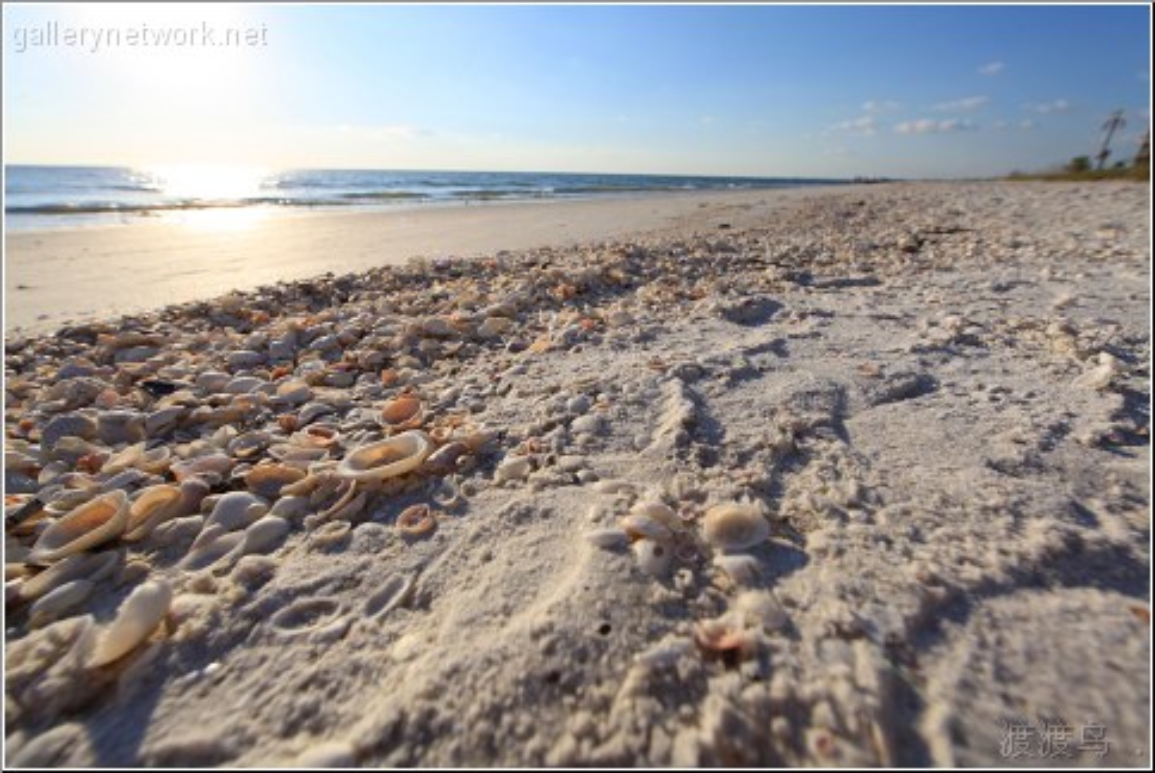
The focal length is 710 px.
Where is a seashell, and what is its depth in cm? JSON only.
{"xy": [82, 528], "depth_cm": 31.2}
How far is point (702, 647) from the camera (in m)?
0.276
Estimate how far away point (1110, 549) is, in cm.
29.1
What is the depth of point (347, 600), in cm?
29.2
